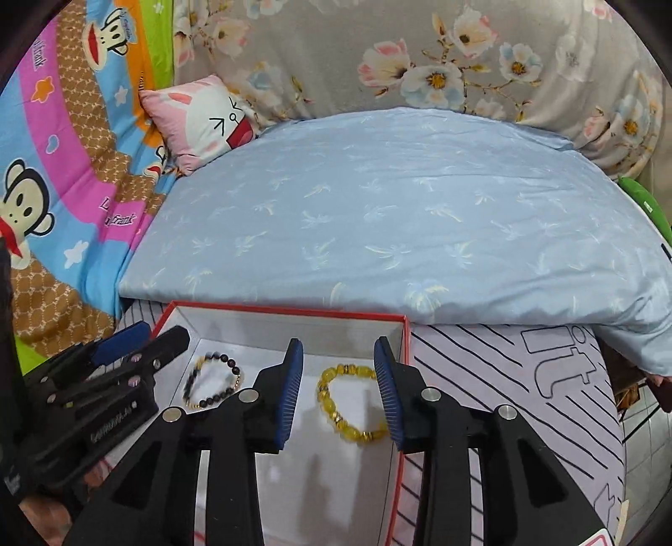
Of point (194, 109) and point (205, 203), the lower depth value goes to point (205, 203).
The range from the camera to point (355, 138) is 61.9 cm.
The depth of point (379, 303) is 23.5 cm.
Point (344, 346) has a depth from the camera of 22.3 cm.
